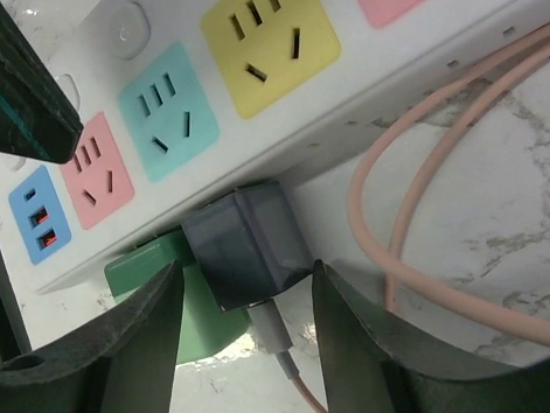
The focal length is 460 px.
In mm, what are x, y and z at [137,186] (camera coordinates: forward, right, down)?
(153, -47, -7)

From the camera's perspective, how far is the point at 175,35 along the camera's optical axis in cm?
13.7

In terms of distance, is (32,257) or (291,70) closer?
(291,70)

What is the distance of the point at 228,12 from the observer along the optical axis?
0.126 m

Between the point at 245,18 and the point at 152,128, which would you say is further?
the point at 152,128

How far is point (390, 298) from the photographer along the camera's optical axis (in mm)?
144

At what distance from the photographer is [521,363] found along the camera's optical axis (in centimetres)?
12.8

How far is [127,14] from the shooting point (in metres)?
0.145

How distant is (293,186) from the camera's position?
15.7cm

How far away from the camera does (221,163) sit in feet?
0.440

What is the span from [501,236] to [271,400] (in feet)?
0.339

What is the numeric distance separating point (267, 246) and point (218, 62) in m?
0.055

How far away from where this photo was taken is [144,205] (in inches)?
6.02

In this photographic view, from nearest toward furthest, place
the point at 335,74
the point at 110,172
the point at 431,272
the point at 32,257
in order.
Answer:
1. the point at 335,74
2. the point at 431,272
3. the point at 110,172
4. the point at 32,257

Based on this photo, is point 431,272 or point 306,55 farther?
point 431,272

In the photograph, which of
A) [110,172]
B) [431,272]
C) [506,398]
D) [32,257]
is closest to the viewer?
[506,398]

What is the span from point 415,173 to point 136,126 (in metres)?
0.090

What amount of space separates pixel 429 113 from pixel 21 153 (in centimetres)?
11.5

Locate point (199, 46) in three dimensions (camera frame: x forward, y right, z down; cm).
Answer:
(13.3, -2.2, -4.7)

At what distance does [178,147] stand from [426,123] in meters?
0.074

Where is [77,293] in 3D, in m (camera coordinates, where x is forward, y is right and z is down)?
(0.230, -0.102, 0.045)

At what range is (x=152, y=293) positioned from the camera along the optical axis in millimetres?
114

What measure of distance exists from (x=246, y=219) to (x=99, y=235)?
2.57 inches
